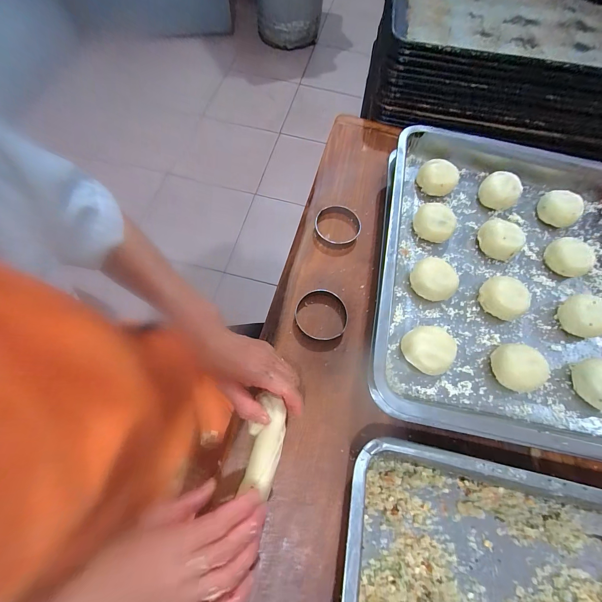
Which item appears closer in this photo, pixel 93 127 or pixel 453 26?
pixel 453 26

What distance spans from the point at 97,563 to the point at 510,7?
40.35 inches

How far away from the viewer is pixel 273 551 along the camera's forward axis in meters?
0.285

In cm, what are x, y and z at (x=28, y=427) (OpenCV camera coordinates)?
(-16.7, 7.8, 17.7)

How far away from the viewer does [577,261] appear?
37.3cm

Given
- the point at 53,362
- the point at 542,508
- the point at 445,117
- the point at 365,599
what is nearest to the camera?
the point at 53,362

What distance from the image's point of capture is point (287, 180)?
4.598ft

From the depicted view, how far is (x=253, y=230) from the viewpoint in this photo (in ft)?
4.309

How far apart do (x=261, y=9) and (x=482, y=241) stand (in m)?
2.410

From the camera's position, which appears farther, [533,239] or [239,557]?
[533,239]

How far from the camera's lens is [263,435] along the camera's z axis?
287 millimetres

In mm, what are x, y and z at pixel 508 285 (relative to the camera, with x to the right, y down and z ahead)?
(250, -18, 348)

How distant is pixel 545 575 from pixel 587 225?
0.447 meters

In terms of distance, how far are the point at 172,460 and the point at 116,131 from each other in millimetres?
1403

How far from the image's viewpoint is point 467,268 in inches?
15.23

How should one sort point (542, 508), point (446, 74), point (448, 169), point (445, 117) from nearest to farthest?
1. point (542, 508)
2. point (448, 169)
3. point (446, 74)
4. point (445, 117)

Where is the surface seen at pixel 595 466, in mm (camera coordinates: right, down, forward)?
(337, 189, 332)

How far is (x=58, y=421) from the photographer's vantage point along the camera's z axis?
20.0cm

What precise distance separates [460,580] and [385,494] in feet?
0.331

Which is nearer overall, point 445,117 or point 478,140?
point 478,140

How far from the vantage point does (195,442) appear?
405 millimetres

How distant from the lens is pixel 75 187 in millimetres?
268

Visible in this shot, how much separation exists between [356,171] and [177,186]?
111.0 cm
